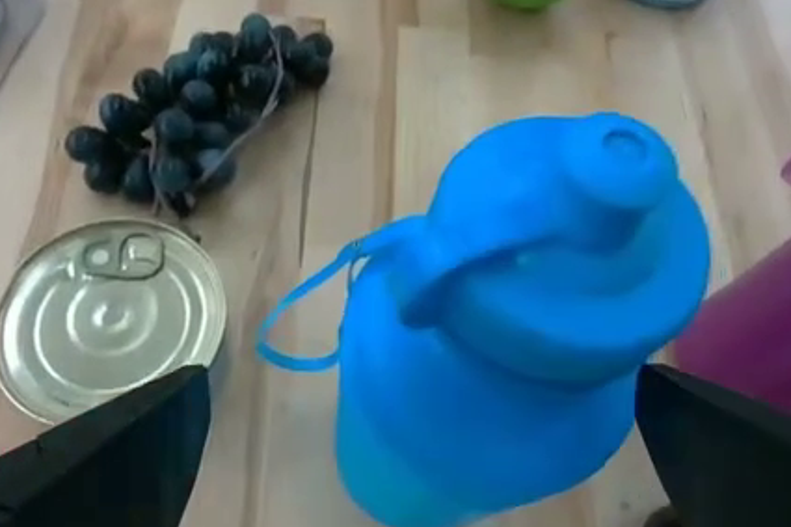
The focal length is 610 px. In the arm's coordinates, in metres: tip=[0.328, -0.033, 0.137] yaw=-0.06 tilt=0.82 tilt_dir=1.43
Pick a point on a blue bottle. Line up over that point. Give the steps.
Blue bottle: at (525, 287)
Going straight down, the gripper lands at: (407, 423)
Gap right in the image: about 0.013 m
Gap up in the image: about 0.010 m
Image right, in the arm's axes = (cos(yaw), sin(yaw)) = (cos(-0.06), sin(-0.06)) = (0.998, -0.060)
Image up, in the arm's axes = (-sin(yaw), cos(yaw)) = (0.060, 0.998)
Move = gap right * image right + gap up * image up = 0.013 * (0.998, -0.060) + 0.010 * (0.060, 0.998) = (0.014, 0.009) m
New position = tip + move = (0.328, -0.033) + (0.014, 0.009) = (0.342, -0.024) m
Length of the move = sqrt(0.014^2 + 0.009^2) = 0.017 m
Already lined up (within 0.02 m)? 0.017 < 0.02, so yes
